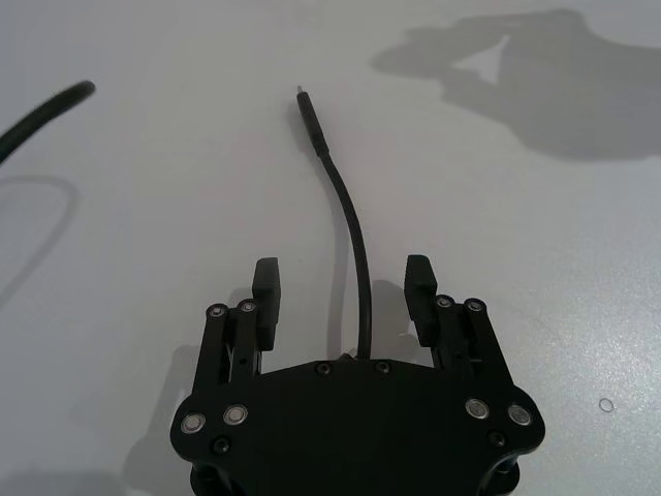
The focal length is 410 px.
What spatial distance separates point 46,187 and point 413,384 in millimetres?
212

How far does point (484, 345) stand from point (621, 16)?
226mm

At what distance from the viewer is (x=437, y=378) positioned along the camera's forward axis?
4.21 inches

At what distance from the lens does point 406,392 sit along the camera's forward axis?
0.339ft

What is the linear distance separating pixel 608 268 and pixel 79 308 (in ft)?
0.753

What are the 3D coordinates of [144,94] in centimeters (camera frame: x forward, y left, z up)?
(23.6, 10.9, 9.0)

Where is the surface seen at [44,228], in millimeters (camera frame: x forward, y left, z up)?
(201, 142, 10)

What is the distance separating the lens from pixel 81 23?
0.270 metres

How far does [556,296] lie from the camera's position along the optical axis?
16.6 centimetres

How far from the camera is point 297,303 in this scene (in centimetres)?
17.4

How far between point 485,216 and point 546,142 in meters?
0.054

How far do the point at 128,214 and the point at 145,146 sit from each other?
0.139ft

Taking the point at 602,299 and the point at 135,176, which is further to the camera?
the point at 135,176

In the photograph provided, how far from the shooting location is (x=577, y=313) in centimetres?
16.3

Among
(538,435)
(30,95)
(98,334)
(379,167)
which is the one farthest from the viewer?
(30,95)

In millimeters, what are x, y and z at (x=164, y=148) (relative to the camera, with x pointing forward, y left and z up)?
(218, 89, 54)

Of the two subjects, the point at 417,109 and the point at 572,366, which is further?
the point at 417,109

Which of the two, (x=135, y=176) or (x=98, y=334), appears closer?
(x=98, y=334)

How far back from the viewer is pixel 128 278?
0.186 meters

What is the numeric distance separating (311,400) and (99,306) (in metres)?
0.127

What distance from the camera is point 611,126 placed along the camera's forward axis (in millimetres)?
201

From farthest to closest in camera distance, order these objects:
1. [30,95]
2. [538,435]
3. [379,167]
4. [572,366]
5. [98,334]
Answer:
[30,95] → [379,167] → [98,334] → [572,366] → [538,435]

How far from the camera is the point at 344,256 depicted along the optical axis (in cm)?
18.2
